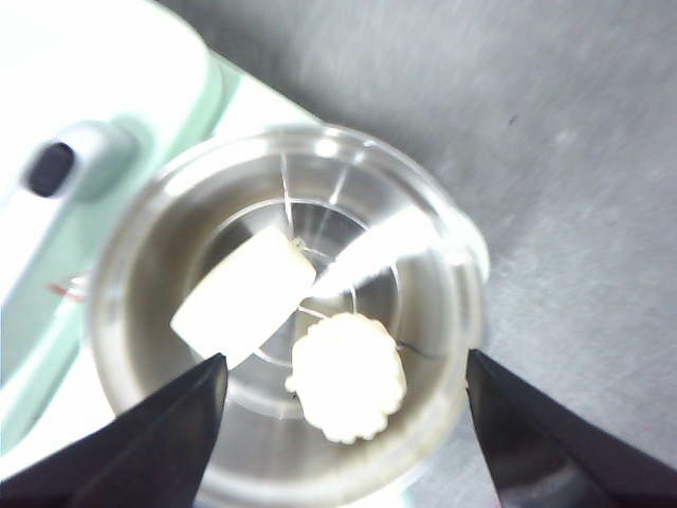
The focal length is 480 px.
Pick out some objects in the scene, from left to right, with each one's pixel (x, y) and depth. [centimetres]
white round scalloped object: [347, 378]; 20.9 cm
metal bowl: [451, 399]; 19.1 cm

